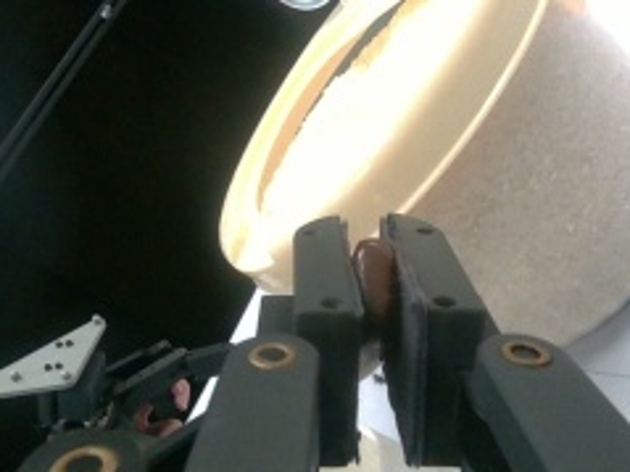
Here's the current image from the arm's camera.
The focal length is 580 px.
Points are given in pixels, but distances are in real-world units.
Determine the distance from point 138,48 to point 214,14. Best guess: 0.23 meters.
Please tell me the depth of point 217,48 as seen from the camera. About 1.43 meters from the camera.
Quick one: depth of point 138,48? Approximately 1.33 meters.
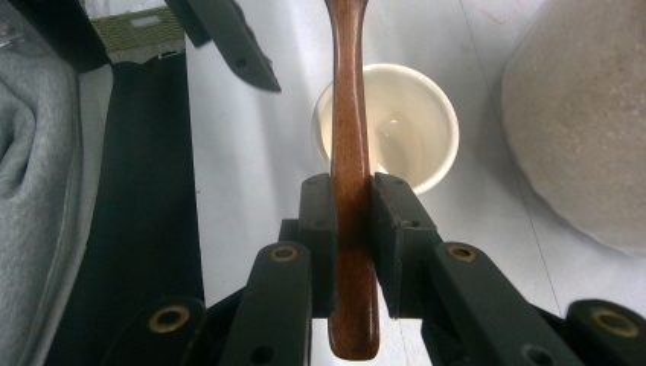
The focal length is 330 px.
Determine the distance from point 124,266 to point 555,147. Best guess: 0.30 meters.
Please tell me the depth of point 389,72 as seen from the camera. About 0.15 meters from the camera.
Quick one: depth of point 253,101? Approximately 0.22 meters.
